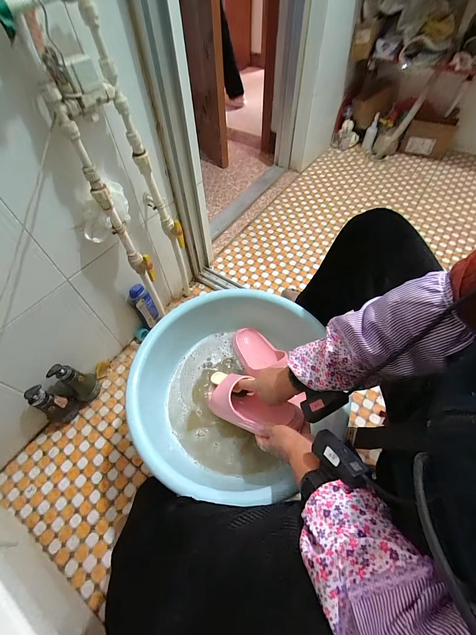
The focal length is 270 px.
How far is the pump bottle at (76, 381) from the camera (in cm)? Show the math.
Edges: (51, 367), (98, 395)
True size ≈ 15.7 cm
Size in the image = sqrt((98 - 51)^2 + (395 - 367)^2) = 55 px
Depth = focal length * true size / size in the image = 270 * 15.7 / 55 = 77.1 cm
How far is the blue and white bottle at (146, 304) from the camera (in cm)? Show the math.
Edges: (132, 286), (155, 324)
True size ≈ 14.3 cm
Size in the image = sqrt((155 - 132)^2 + (324 - 286)^2) = 44 px
Depth = focal length * true size / size in the image = 270 * 14.3 / 44 = 87.8 cm
